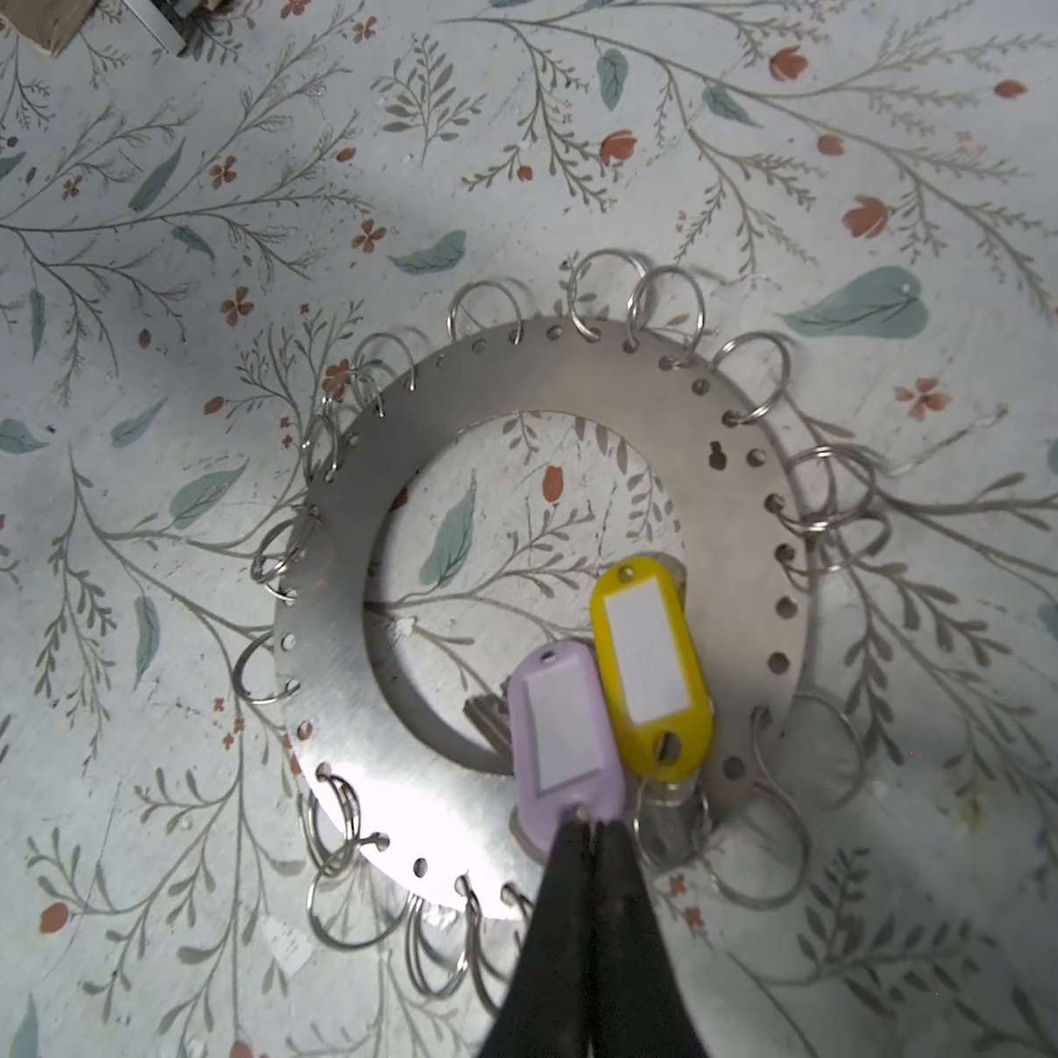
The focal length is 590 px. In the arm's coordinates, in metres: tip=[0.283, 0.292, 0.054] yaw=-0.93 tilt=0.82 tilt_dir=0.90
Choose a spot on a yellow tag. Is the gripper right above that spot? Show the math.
Yellow tag: at (646, 655)
Going straight down, the gripper lands at: (587, 853)
Error right in the picture ≈ 0.005 m
Error up in the picture ≈ 0.031 m
Picture right, in the arm's axes = (cos(yaw), sin(yaw)) = (cos(-0.93), sin(-0.93)) = (0.598, -0.802)
Picture up, in the arm's axes = (-sin(yaw), cos(yaw)) = (0.802, 0.598)
Move = error right × picture right + error up × picture up = 0.005 × (0.598, -0.802) + 0.031 × (0.802, 0.598) = (0.028, 0.015) m
Goal = tip + move = (0.283, 0.292) + (0.028, 0.015) = (0.311, 0.307) m
Distance to move = √(0.028² + 0.015²) = 0.032 m
Lined up (within 0.02 m)? 0.032 ≥ 0.02, so no
